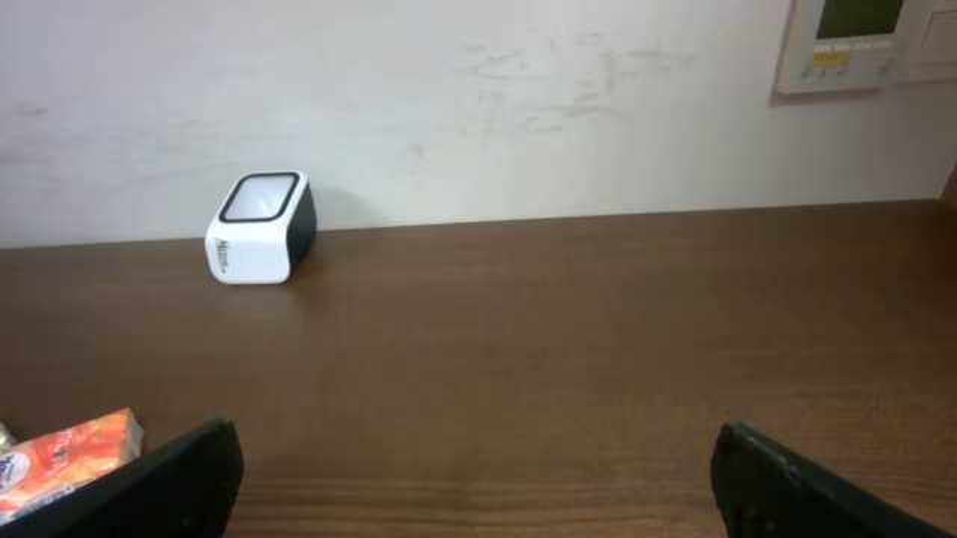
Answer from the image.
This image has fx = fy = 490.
Question: Is it a move to the right to line the TCP up with the orange snack packet seen at (x=51, y=464)?
Answer: No

Question: How far does the arm still need to advance before the fingertips are even with the orange snack packet seen at (x=51, y=464)? In millimeters, please. A rough figure will do. Just the number.
Answer: 136

